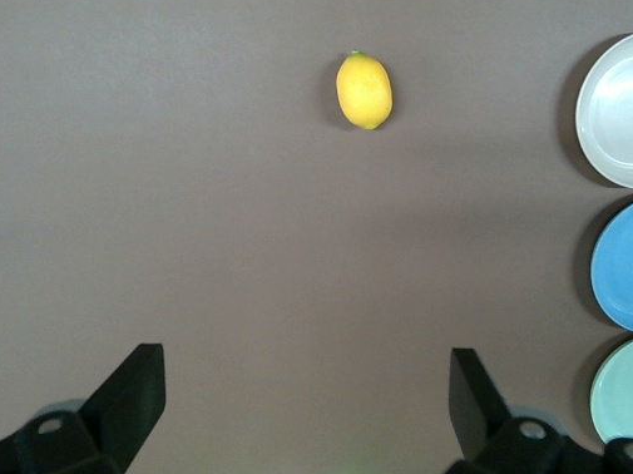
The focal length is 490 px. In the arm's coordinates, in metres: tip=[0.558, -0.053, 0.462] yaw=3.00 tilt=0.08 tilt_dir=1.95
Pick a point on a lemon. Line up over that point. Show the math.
Lemon: at (364, 82)
Where the gripper would land: (317, 181)
Offset right in the image ≈ 0.057 m
Offset up in the image ≈ 0.120 m
Image right, in the arm's axes = (cos(yaw), sin(yaw)) = (cos(3.00), sin(3.00)) = (-0.990, 0.141)
Image up, in the arm's axes = (-sin(yaw), cos(yaw)) = (-0.141, -0.990)
Move = offset right × image right + offset up × image up = 0.057 × (-0.990, 0.141) + 0.120 × (-0.141, -0.990) = (-0.073, -0.111) m
Target = tip + move = (0.558, -0.053) + (-0.073, -0.111) = (0.485, -0.164) m
Distance to move = √((-0.073)² + (-0.111)²) = 0.133 m
Lined up already (within 0.02 m)? 0.133 ≥ 0.02, so no
